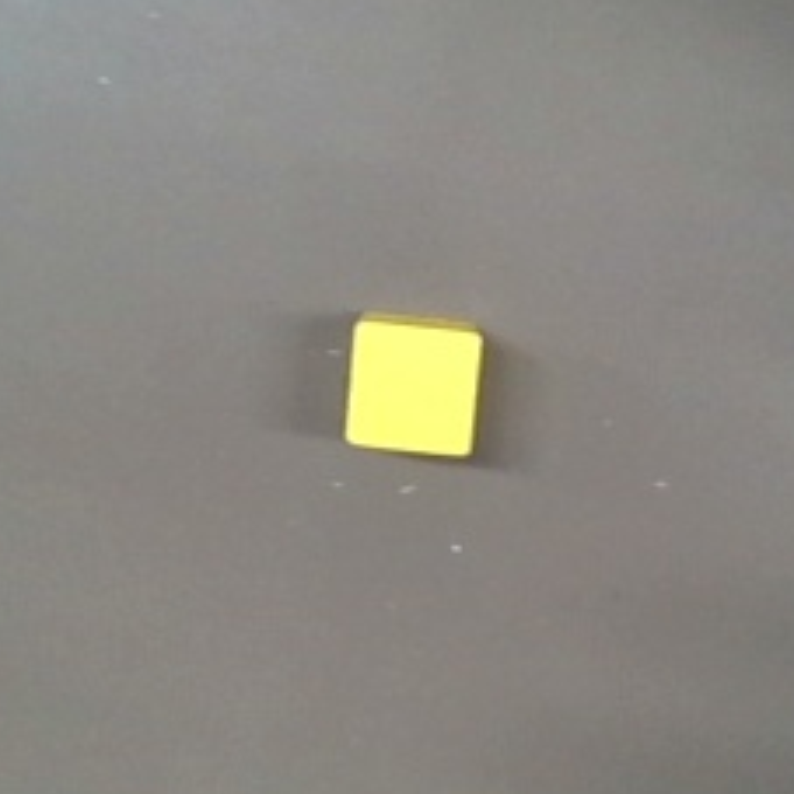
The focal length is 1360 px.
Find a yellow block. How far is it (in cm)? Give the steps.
Position in the image: (410, 403)
Edge pixels: (407, 452), (420, 320)
Size in pixels = √((420 - 407)² + (452 - 320)²) = 133 px
Real size ≈ 5.3 cm
Distance from the camera = focal length · real size / size in pixels = 1360 · 5.3 / 133 = 54.2 cm
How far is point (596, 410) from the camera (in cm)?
57.9
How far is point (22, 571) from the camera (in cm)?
60.1
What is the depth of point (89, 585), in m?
0.600
